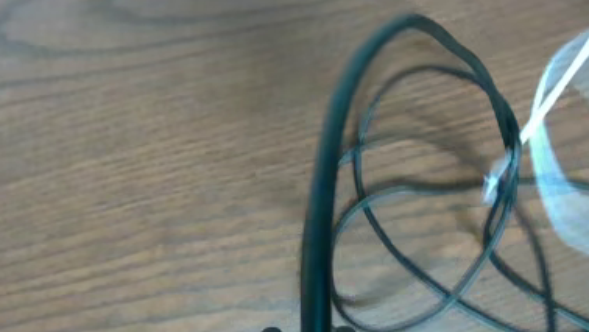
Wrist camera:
the point at [462, 198] distance from viewpoint (m) ... 0.340
the point at [539, 250] depth value (m) ... 0.332
d(the point at [462, 198], the point at [560, 123]) (m) ... 0.088
the point at [516, 223] camera range (m) ... 0.336
distance the point at [539, 250] to the point at [458, 108] (m) ... 0.110
distance camera to the point at [458, 108] (m) ... 0.352
d(the point at [151, 304], the point at [516, 223]) (m) ... 0.250
depth at the point at [88, 290] (m) ... 0.339
